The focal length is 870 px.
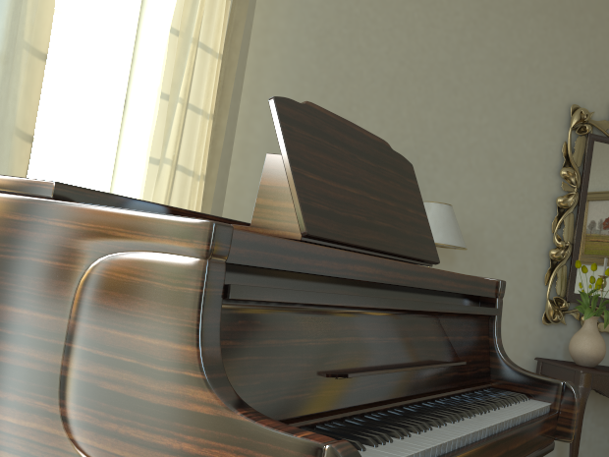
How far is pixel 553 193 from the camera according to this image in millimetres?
5283

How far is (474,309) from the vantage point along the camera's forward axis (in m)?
2.20

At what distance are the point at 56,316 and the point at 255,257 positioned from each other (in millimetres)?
292

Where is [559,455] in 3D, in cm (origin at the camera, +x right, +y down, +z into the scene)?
(156, 139, 530)

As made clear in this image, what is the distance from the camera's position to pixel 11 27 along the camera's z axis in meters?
3.03

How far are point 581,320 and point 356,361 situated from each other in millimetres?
4041

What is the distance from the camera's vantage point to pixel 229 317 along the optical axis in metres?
1.24

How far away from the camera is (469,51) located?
201 inches

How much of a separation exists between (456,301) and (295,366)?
941mm

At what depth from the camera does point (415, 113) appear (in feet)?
16.4

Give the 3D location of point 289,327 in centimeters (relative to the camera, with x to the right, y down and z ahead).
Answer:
(-2, 16, 139)

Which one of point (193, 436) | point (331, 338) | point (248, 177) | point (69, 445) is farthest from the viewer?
point (248, 177)

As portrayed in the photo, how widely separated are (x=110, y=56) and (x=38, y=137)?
1.95 feet

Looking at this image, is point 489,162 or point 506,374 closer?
point 506,374

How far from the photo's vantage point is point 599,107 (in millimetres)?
5378

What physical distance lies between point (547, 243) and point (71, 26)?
302 centimetres

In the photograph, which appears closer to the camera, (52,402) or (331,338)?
(52,402)

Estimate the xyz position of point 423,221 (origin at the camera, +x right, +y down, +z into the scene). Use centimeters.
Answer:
(29, -2, 212)

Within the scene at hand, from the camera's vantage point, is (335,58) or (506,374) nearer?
(506,374)

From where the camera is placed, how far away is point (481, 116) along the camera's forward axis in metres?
5.14

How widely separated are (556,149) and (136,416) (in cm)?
455

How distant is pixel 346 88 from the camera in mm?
4885

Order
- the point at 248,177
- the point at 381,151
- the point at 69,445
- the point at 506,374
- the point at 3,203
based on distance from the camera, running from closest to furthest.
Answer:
the point at 69,445, the point at 3,203, the point at 381,151, the point at 506,374, the point at 248,177
